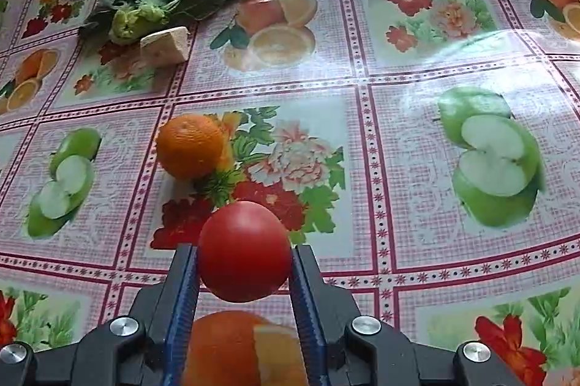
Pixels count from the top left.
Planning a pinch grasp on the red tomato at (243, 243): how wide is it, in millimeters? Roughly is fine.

29 millimeters

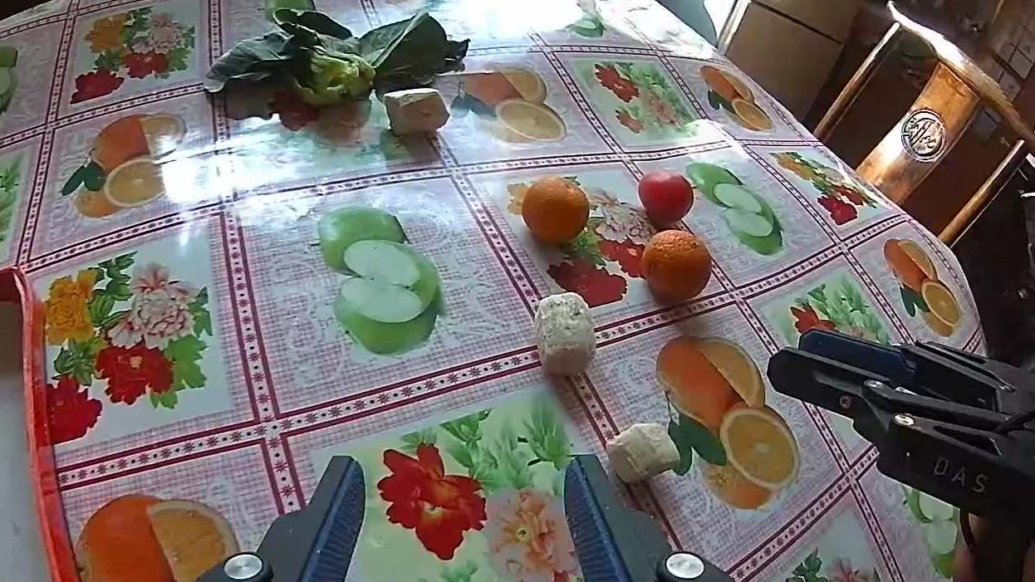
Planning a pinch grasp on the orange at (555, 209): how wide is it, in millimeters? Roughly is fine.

33 millimeters

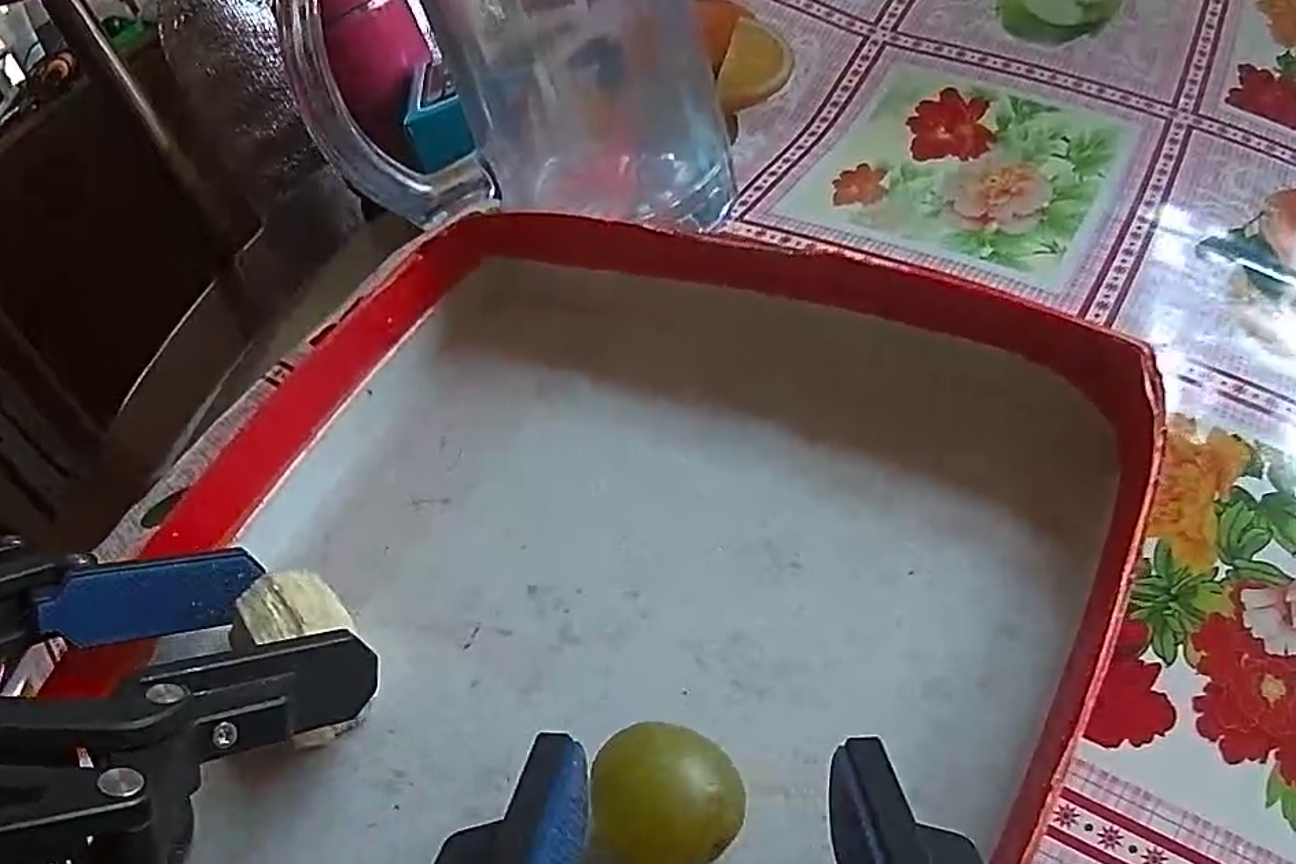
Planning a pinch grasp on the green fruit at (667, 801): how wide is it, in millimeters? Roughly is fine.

27 millimeters

